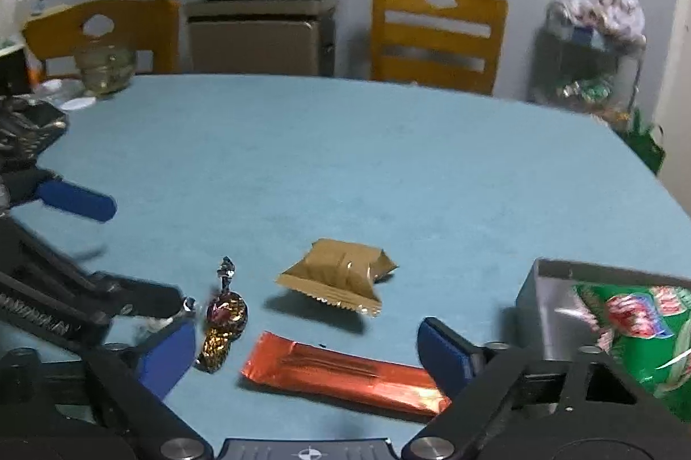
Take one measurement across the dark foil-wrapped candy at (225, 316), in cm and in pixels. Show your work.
True size ≈ 2.5 cm
Endpoints: (206, 311), (246, 322)
Size in the image = √((246 - 206)² + (322 - 311)²) = 41 px
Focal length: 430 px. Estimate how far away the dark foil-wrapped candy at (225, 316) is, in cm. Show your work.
Distance from the camera = focal length · true size / size in the image = 430 · 2.5 / 41 = 26.2 cm
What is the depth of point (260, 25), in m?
1.114
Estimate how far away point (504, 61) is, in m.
1.358
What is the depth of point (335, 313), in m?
0.265
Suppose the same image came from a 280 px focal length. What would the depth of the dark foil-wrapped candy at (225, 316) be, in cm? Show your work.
Distance from the camera = focal length · true size / size in the image = 280 · 2.5 / 41 = 17.1 cm
